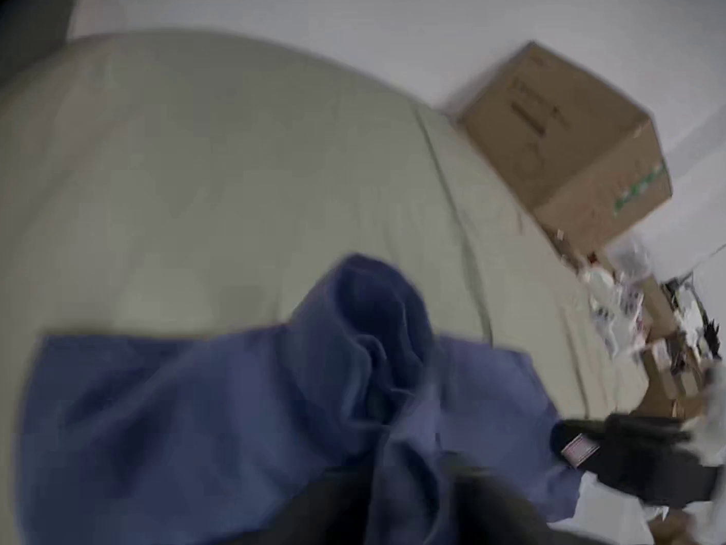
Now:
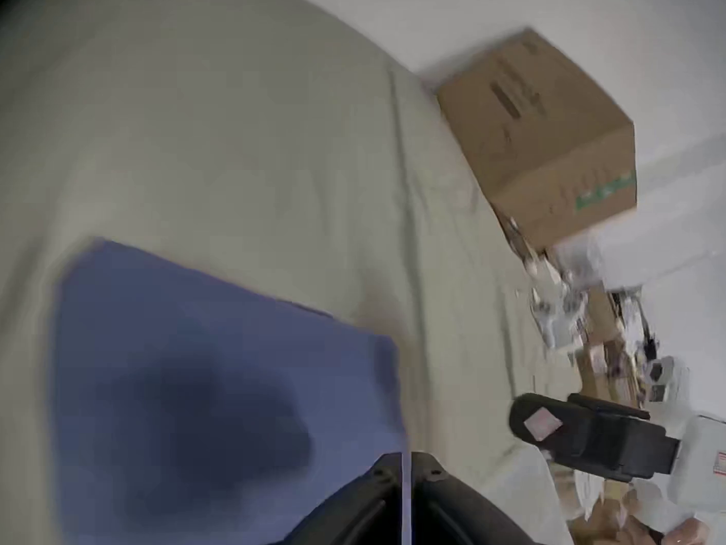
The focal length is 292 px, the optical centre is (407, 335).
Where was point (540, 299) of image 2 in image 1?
[597, 305]
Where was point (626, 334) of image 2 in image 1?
[685, 325]
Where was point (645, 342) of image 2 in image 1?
[705, 329]
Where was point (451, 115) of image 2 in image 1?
[478, 139]
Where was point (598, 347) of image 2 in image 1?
[660, 342]
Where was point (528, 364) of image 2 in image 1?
[595, 372]
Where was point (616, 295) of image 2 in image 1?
[670, 285]
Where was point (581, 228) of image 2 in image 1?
[624, 228]
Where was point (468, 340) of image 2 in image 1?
[538, 360]
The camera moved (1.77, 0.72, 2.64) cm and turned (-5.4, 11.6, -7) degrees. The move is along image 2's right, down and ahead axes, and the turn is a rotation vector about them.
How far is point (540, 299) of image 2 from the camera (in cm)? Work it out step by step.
Match in image 1: (597, 305)
Lens distortion: too large to triangulate
Estimated depth ≈ 78.3 cm
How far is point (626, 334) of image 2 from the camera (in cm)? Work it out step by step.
Match in image 1: (685, 325)
Lens distortion: too large to triangulate
Estimated depth ≈ 179.1 cm
